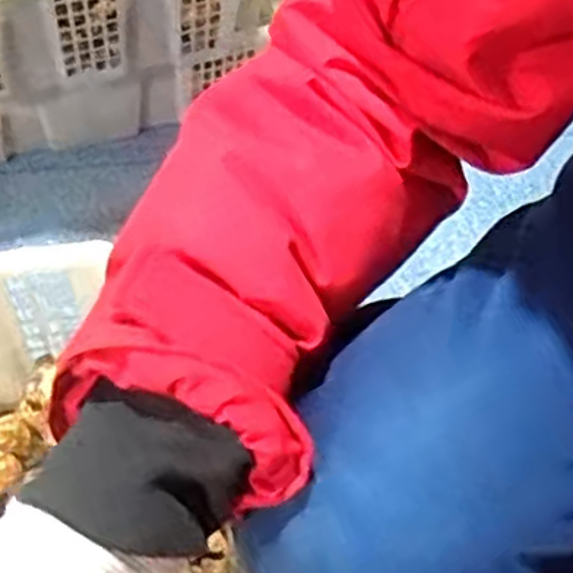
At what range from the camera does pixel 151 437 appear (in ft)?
1.027

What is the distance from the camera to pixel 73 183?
3.122 ft

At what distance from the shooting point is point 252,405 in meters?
0.313

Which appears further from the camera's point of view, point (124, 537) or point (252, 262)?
point (252, 262)

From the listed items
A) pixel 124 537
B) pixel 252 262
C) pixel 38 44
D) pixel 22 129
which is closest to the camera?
pixel 124 537

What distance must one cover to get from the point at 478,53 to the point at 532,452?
0.156 metres

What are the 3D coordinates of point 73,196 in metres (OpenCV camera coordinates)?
(-0.243, -0.103, 0.943)

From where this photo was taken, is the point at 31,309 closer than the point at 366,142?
No

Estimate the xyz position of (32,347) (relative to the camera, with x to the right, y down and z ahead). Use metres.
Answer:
(-0.179, 0.041, 0.595)

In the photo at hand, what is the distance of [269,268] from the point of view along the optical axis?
0.339 meters

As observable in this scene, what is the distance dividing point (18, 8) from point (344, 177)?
489 millimetres

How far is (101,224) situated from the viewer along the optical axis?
927 mm

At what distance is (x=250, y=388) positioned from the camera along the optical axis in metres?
0.315

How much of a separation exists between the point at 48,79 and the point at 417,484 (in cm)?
61.6

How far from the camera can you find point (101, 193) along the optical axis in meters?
0.948

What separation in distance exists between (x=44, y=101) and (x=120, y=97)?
0.274 ft

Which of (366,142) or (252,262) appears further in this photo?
(366,142)

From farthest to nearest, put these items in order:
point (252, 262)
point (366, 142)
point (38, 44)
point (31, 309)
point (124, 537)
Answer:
1. point (38, 44)
2. point (31, 309)
3. point (366, 142)
4. point (252, 262)
5. point (124, 537)

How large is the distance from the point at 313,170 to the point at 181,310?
8.8 centimetres

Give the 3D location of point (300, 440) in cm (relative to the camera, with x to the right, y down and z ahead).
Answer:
(0.5, 5.6, 32.9)

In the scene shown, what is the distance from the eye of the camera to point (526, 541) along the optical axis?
35.2cm

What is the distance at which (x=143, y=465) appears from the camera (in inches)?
12.11

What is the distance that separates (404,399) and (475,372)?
0.032 metres
